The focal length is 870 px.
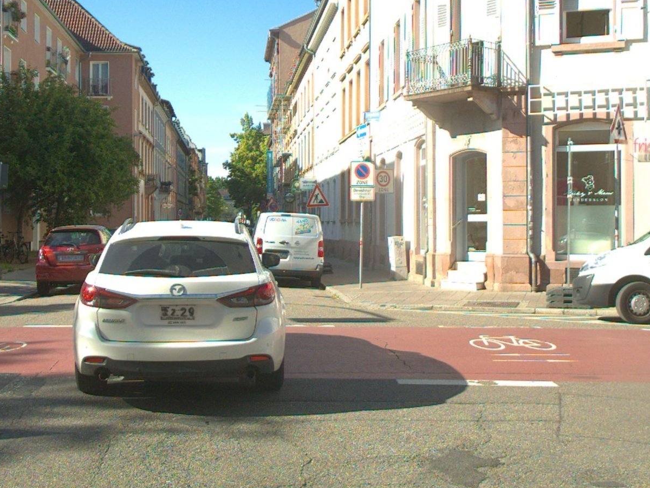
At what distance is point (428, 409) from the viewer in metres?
7.16

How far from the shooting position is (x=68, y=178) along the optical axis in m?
31.8

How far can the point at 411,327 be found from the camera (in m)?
12.4

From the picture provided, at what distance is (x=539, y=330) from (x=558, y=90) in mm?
8330

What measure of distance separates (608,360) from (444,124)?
38.6 ft

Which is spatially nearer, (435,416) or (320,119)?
(435,416)

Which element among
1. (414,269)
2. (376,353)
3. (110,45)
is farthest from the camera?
(110,45)

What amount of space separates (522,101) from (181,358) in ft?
46.9

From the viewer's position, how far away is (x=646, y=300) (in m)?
13.7

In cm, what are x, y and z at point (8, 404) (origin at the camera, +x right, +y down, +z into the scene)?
(-258, 125, 705)

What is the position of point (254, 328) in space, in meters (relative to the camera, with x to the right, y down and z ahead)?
(-0.55, 0.63, 6.78)

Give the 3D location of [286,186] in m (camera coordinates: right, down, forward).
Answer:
(-2.78, -3.98, 63.56)

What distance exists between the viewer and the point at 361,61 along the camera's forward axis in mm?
33093

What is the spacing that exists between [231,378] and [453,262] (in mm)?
14462

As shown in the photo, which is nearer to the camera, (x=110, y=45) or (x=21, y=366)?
(x=21, y=366)

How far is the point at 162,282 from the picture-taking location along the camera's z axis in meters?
6.58

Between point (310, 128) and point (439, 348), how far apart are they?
4393 centimetres

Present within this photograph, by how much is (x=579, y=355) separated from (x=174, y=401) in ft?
16.7

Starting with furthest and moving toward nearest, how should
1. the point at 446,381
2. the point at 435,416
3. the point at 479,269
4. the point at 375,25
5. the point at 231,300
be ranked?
1. the point at 375,25
2. the point at 479,269
3. the point at 446,381
4. the point at 435,416
5. the point at 231,300

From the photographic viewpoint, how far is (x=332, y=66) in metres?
42.2

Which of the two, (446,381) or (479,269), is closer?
(446,381)

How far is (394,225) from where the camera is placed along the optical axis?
87.4 ft

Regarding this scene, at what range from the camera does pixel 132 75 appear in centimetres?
5753
